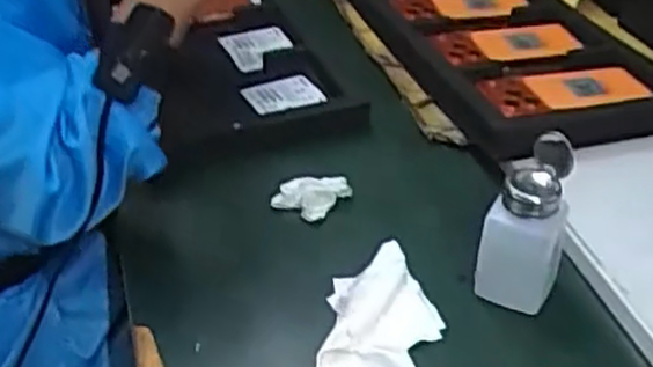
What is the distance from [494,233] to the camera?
0.614m

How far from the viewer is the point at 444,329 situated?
622 mm

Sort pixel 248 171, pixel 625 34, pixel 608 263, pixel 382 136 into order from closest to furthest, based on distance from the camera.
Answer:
1. pixel 608 263
2. pixel 248 171
3. pixel 382 136
4. pixel 625 34

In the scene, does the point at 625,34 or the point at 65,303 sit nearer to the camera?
the point at 65,303

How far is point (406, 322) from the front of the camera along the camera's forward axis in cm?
62.2

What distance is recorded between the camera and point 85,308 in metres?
0.784

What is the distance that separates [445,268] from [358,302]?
81 millimetres

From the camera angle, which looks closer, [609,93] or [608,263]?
[608,263]

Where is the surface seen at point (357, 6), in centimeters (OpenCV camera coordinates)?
(3.4, -19.8, 95.8)

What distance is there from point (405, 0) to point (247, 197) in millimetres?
354

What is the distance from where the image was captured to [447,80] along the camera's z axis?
2.683 ft

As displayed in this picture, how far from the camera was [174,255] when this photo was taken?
71.4cm

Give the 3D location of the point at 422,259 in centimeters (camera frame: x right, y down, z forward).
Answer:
(7.5, 6.0, 66.9)

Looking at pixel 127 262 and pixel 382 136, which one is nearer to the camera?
pixel 127 262

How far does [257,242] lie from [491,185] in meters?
0.208

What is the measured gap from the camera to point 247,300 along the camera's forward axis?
2.151 feet

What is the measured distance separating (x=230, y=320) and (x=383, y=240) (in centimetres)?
13.7

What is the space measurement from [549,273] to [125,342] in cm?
41.2

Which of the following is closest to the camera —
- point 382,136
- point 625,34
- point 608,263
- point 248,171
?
point 608,263

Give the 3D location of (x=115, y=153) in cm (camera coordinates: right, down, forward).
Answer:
(-15.6, -2.2, 62.9)

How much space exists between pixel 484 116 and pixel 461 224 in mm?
127

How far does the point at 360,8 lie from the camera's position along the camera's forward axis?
37.45 inches

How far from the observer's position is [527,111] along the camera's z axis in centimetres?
78.4
